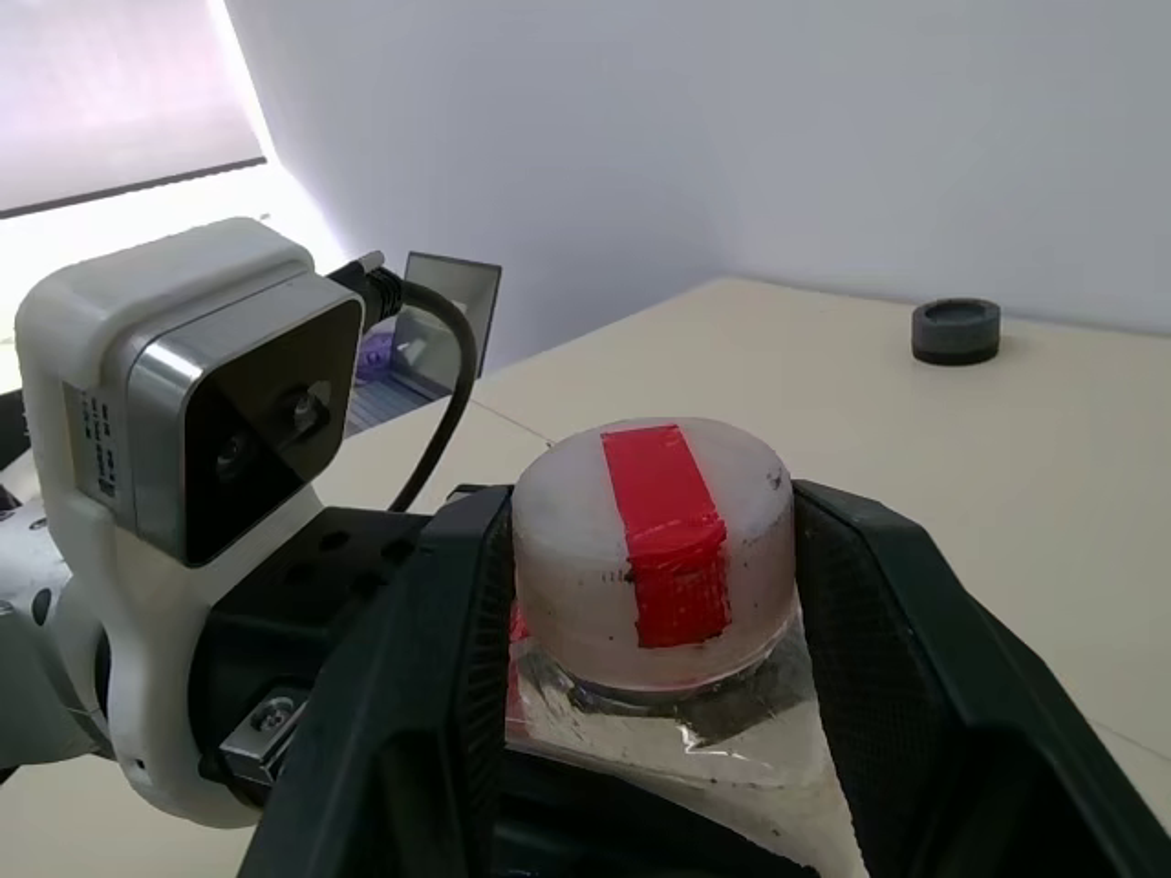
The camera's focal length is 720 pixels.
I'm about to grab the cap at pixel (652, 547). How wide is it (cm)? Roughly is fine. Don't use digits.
four centimetres
